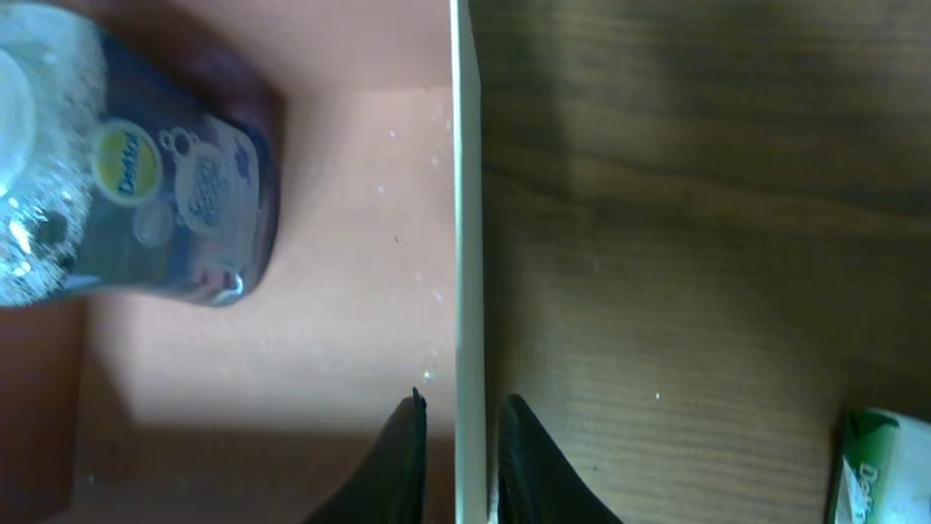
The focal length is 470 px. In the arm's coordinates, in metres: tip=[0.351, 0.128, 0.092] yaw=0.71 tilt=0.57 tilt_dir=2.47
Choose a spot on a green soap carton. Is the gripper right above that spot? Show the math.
Green soap carton: at (883, 467)
Going straight down, the gripper lands at: (491, 376)
Offset right in the image ~ 0.131 m
Offset up in the image ~ -0.024 m
Image right, in the arm's axes = (cos(yaw), sin(yaw)) = (cos(0.71), sin(0.71)) = (0.758, 0.652)
Image up, in the arm's axes = (-sin(yaw), cos(yaw)) = (-0.652, 0.758)
Move = offset right * image right + offset up * image up = 0.131 * (0.758, 0.652) + (-0.024) * (-0.652, 0.758) = (0.115, 0.067) m
New position = tip + move = (0.351, 0.128) + (0.115, 0.067) = (0.466, 0.195) m
Length of the move = sqrt(0.115**2 + 0.067**2) = 0.133 m
Lined up (within 0.02 m)? 0.133 >= 0.02, so no
